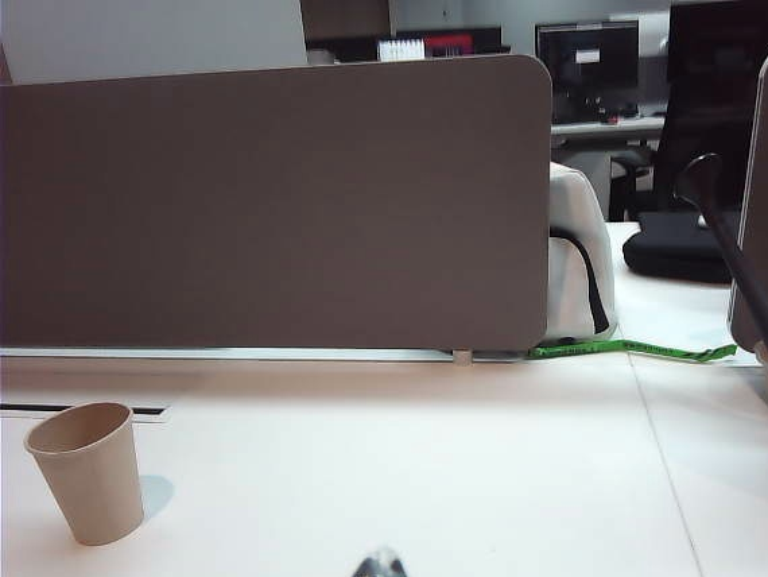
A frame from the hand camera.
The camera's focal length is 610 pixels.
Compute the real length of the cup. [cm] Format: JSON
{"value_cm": 11.1}
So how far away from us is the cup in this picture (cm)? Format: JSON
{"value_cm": 45.0}
